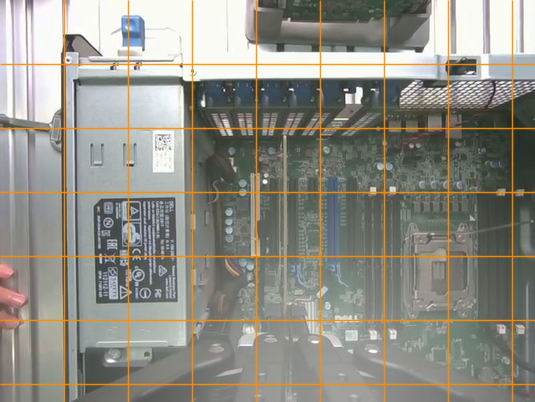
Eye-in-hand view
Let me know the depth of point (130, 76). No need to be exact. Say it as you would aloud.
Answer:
one hundred ninety-six millimetres
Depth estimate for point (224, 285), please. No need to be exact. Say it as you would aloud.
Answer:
two hundred eighty-three millimetres
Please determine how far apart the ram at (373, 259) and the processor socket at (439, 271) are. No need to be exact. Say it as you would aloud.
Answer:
seventy-two millimetres
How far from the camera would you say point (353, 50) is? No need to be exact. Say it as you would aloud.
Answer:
three hundred seventy-one millimetres
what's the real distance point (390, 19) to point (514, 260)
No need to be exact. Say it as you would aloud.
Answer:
two hundred ninety-four millimetres
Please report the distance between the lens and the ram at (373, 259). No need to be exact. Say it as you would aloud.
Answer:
three hundred forty-nine millimetres
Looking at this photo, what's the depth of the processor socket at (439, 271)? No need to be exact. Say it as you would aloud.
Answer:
three hundred fifty millimetres
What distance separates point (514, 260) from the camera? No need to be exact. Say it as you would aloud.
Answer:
three hundred fifty-three millimetres
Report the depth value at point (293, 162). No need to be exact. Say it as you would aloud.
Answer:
three hundred fifty millimetres
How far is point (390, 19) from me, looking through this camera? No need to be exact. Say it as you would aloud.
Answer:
three hundred fifty-six millimetres
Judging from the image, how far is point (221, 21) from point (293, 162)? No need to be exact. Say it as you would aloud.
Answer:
one hundred eighty millimetres
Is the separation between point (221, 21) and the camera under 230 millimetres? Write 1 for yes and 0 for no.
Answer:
0
